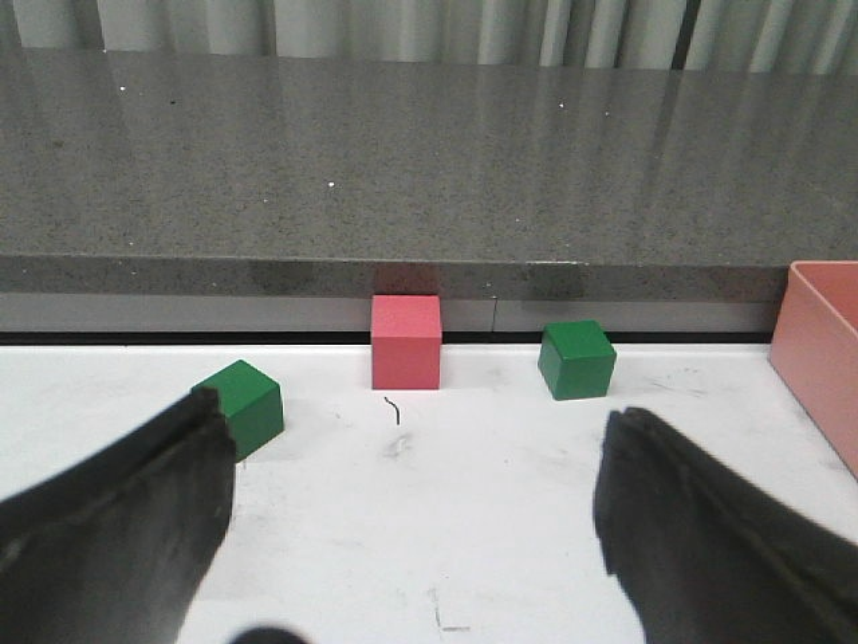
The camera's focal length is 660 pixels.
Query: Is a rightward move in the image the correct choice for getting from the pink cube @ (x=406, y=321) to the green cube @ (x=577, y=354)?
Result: yes
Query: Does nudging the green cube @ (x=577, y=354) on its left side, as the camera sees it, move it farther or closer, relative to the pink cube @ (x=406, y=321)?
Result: farther
